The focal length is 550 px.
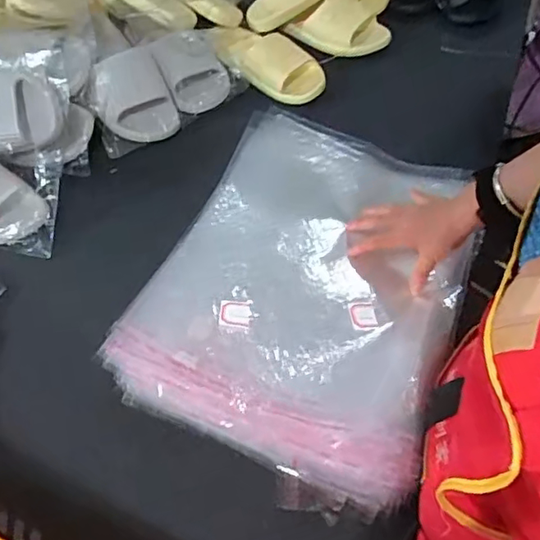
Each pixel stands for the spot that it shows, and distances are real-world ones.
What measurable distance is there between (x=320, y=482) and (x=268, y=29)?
0.746 meters

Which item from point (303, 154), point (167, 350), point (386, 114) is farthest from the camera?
point (386, 114)

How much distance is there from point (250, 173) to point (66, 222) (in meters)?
0.270

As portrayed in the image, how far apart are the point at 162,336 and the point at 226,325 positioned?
0.226ft

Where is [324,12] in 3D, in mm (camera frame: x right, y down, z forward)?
(93, -438, 924)

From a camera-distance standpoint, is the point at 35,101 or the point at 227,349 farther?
the point at 35,101

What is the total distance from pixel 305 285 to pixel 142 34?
56.5cm

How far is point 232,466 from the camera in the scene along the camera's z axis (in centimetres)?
56.9

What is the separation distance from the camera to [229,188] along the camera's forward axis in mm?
710

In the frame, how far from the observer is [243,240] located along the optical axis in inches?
26.76

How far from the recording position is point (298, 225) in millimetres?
699

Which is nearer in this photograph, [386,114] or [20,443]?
[20,443]

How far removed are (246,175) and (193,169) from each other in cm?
14.7

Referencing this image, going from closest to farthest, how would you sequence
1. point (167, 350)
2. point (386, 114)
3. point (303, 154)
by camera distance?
point (167, 350), point (303, 154), point (386, 114)

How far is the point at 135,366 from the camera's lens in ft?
1.863

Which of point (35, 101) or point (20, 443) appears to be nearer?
point (20, 443)

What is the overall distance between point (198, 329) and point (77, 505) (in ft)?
0.688

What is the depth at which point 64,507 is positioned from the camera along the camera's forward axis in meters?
0.538

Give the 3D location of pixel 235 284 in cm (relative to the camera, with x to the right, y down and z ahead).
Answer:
(-4.1, 1.7, 64.0)

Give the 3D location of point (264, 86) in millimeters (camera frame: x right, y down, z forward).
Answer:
(-9, -295, 872)

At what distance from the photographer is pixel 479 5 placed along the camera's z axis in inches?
39.41

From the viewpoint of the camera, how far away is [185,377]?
21.98 inches

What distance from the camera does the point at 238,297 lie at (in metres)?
0.633
